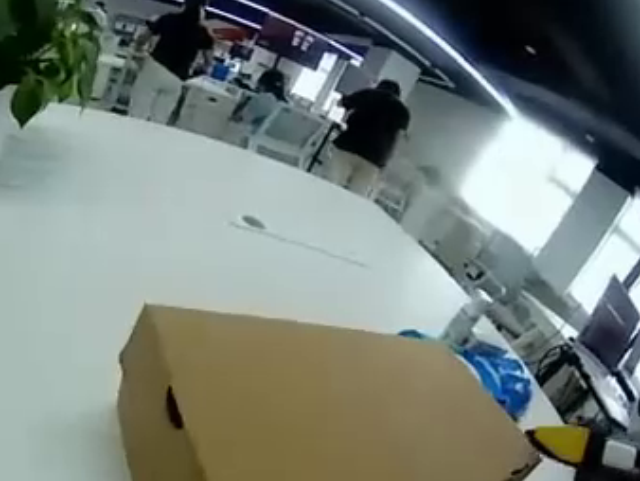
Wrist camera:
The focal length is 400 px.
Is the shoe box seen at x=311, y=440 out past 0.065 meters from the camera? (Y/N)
Y.
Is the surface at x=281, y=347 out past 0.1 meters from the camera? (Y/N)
Y.
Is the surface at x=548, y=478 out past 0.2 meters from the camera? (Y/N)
Y.
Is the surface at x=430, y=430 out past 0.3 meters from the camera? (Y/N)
N.
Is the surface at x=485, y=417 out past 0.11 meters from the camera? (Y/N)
Y.
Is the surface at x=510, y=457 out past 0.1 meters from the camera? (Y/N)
Y.
